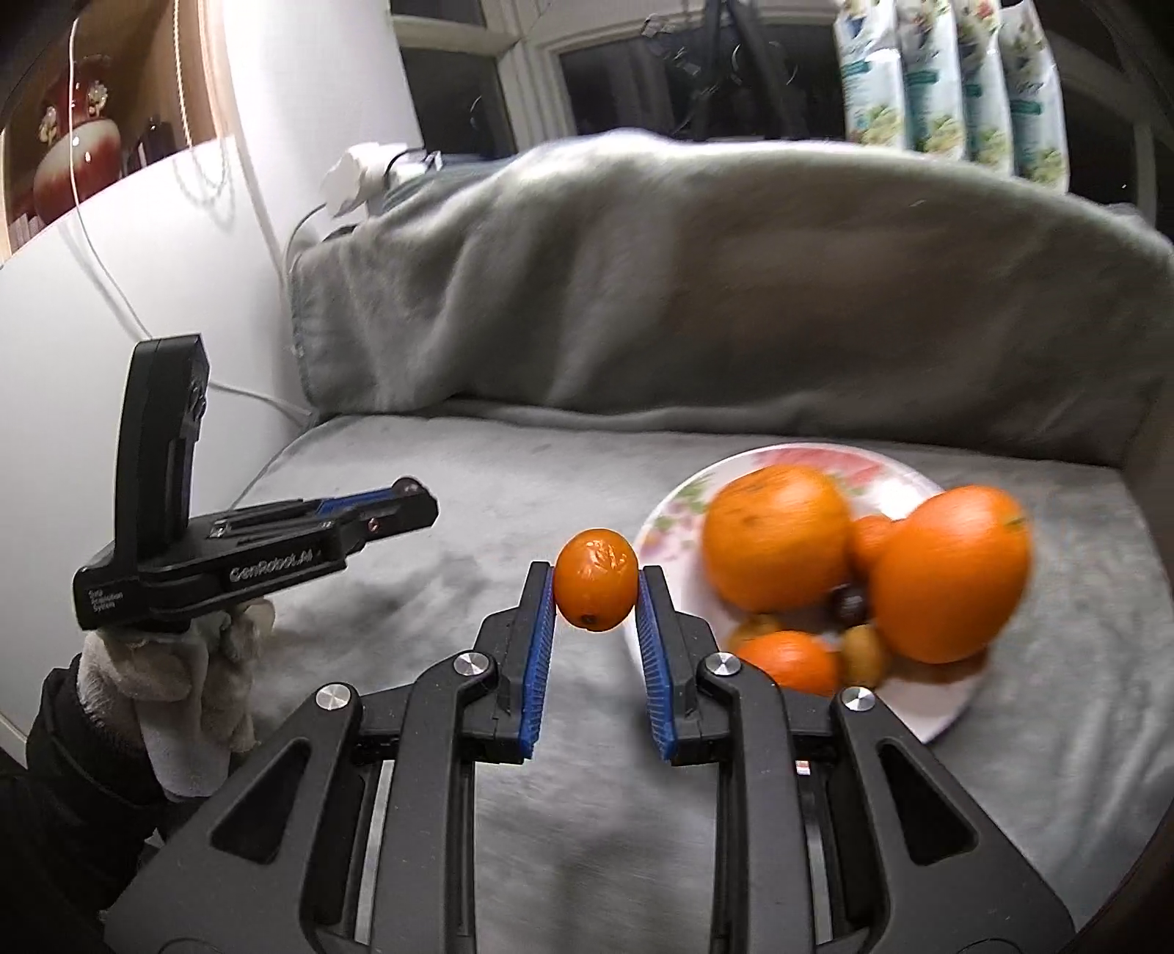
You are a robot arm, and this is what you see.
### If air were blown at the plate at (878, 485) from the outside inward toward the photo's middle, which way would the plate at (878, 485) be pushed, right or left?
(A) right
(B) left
(B)

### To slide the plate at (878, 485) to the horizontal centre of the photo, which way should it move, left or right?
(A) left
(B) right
(A)

